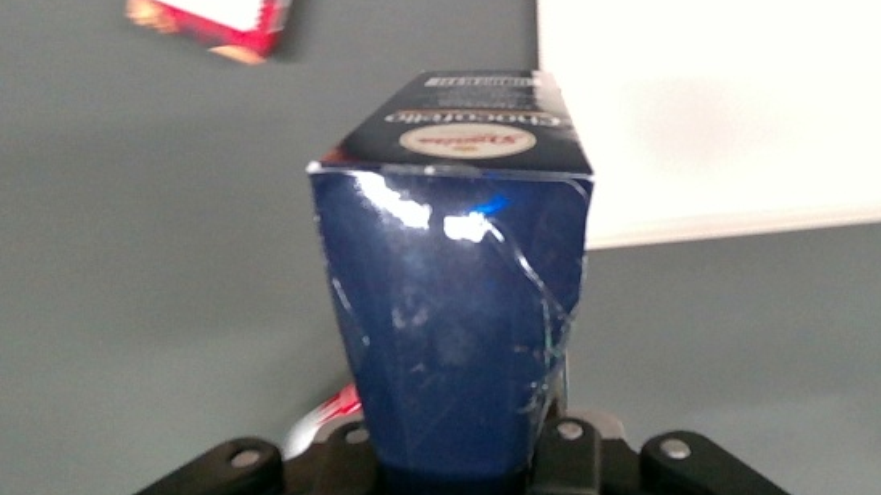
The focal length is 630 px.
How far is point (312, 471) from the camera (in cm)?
10.7
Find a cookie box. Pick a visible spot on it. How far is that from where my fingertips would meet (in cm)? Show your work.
Where the fingertips would meet: at (472, 373), depth ≈ 16.3 cm
Cookie box: at (455, 310), depth ≈ 8.7 cm
Forward = object depth − fingertip depth = 8.7 − 16.3 = -7.6 cm
Right of the fingertips ≈ 0.3 cm
Down from the fingertips ≈ -3.3 cm
Straight-line distance = √(forward² + right² + down²) = √((-7.6)² + 0.3² + (-3.3)²) = 8.3 cm
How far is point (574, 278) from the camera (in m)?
0.087
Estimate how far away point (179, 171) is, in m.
0.434
